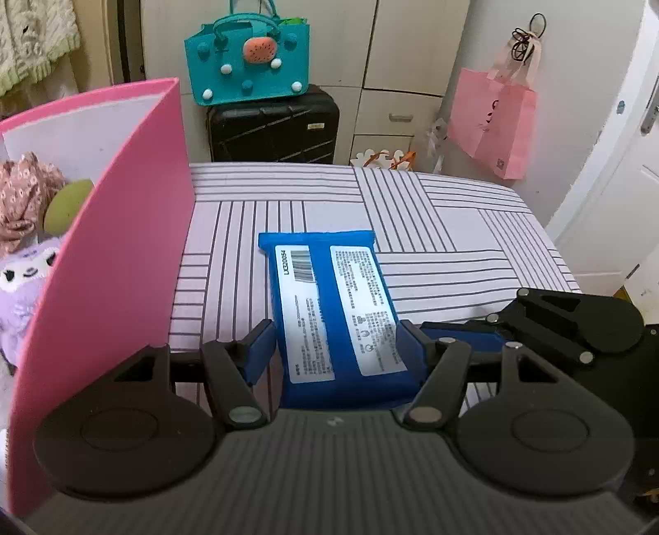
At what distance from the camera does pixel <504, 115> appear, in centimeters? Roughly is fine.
67 centimeters
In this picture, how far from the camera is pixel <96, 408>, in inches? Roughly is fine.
2 inches
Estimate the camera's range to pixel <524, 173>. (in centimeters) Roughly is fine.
71 centimeters
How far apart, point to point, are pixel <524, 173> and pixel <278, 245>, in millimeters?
795 millimeters
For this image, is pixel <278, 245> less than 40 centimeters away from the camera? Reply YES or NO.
YES
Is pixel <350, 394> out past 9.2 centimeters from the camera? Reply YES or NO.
YES
